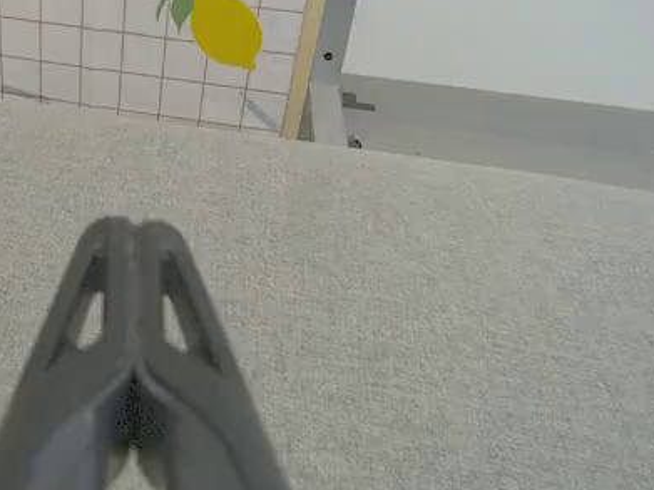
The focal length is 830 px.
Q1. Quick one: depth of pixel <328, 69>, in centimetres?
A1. Approx. 111.8 cm.

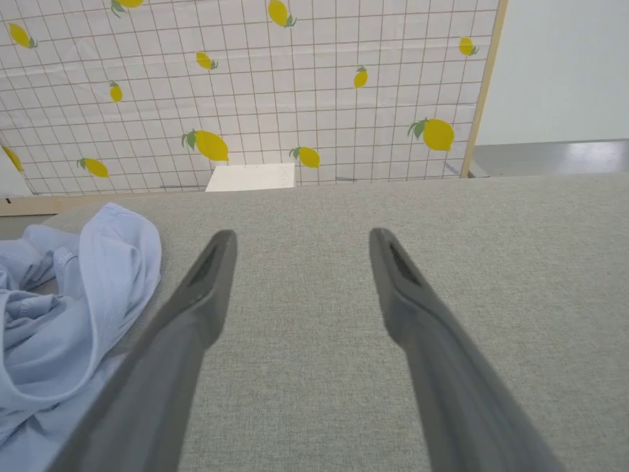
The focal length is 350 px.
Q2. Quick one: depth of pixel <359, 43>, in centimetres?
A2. Approx. 76.2 cm.

